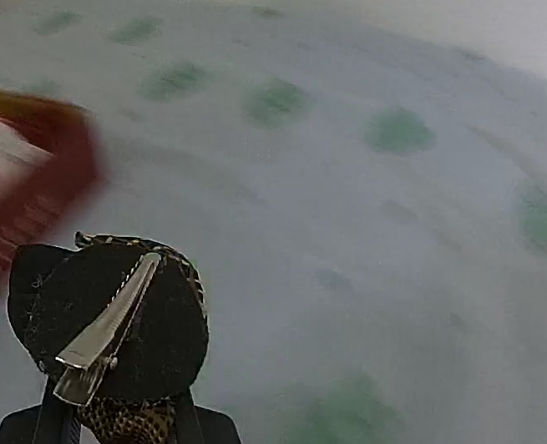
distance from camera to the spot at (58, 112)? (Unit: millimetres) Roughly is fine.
Roughly 302 millimetres
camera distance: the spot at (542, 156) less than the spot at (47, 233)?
Nope
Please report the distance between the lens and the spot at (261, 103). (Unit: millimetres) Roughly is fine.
Roughly 389 millimetres
